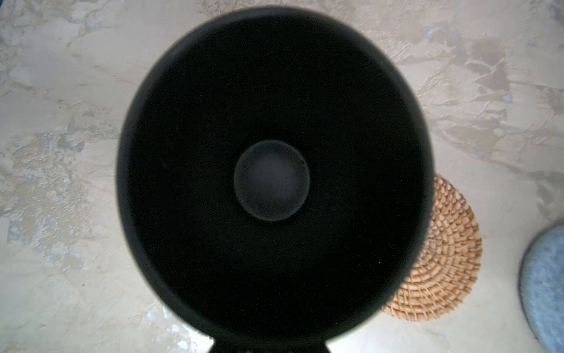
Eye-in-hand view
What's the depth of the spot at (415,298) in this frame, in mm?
150 mm.
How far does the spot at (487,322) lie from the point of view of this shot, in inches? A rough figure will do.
6 in.
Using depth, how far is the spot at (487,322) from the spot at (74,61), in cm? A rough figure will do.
40 cm.
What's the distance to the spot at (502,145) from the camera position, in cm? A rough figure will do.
16 cm.
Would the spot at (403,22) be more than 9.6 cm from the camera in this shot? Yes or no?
Yes.
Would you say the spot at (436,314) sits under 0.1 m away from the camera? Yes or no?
No.
